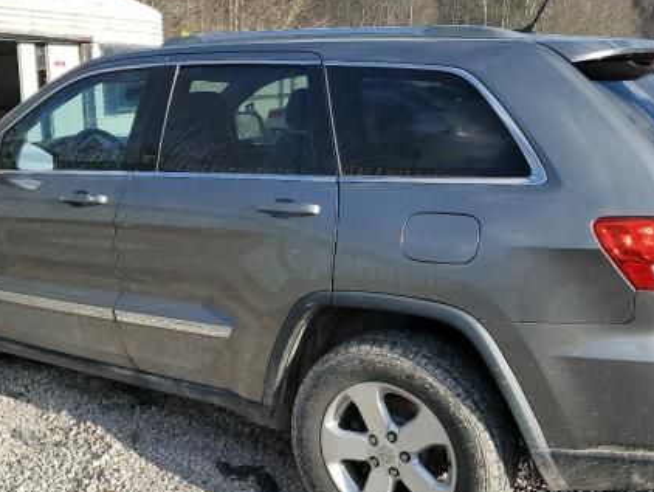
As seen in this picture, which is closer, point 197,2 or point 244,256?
point 244,256

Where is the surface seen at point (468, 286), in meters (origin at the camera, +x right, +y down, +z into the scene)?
(0.44, 0.13, 2.35)

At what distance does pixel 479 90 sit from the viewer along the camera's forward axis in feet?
8.15

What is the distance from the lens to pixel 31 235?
3400mm

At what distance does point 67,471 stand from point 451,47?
2364 millimetres

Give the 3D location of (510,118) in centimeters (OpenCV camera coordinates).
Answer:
(58, -40, 242)

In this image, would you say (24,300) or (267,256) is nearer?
(267,256)

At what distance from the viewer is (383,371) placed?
2534 mm

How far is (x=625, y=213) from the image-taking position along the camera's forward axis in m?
2.22

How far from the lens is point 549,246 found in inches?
89.0

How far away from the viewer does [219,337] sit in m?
2.91

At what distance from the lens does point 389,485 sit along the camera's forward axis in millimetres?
2623

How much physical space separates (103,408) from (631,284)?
2694 mm

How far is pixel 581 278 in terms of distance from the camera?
224 cm

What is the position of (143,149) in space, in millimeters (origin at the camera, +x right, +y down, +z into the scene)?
(-763, -398, 3145)

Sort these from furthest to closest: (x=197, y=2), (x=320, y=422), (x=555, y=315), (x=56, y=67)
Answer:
1. (x=197, y=2)
2. (x=56, y=67)
3. (x=320, y=422)
4. (x=555, y=315)

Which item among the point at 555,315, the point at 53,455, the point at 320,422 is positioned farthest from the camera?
the point at 53,455

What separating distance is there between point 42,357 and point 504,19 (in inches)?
2418

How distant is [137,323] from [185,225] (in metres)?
0.52

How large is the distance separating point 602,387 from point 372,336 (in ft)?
2.51

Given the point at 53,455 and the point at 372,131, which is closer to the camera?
the point at 372,131

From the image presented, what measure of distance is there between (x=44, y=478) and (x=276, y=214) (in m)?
1.59

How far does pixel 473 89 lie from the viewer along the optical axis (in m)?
2.50
